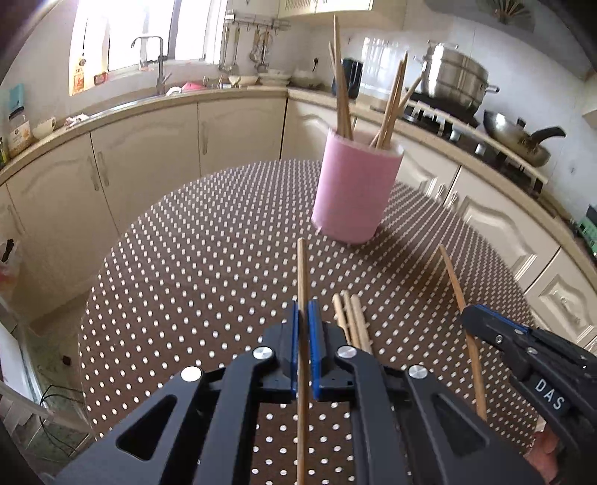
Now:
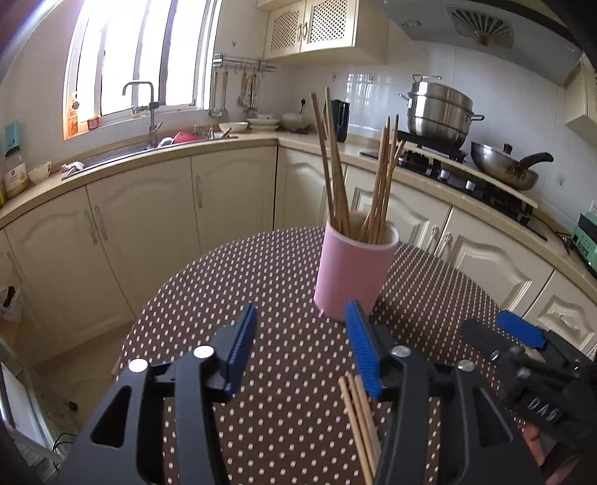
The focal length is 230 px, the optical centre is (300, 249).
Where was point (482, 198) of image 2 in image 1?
[492, 164]
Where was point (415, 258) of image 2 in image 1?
[421, 201]
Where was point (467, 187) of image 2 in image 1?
[477, 152]
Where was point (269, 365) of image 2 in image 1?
[256, 275]
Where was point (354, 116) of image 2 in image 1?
[367, 79]
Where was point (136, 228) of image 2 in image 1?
[138, 172]
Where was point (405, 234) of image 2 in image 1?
hidden
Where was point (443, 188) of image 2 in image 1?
[453, 148]
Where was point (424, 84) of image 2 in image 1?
[440, 48]
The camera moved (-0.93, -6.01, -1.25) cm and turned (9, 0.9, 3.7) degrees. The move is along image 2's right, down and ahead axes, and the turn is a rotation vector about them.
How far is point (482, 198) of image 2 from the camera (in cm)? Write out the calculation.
In image 1: (492, 164)
Lens distortion: too large to triangulate
Estimated depth ~ 60.4 cm
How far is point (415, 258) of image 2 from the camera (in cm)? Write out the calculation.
In image 1: (421, 201)
Lens distortion: too large to triangulate
Estimated depth ~ 40.5 cm
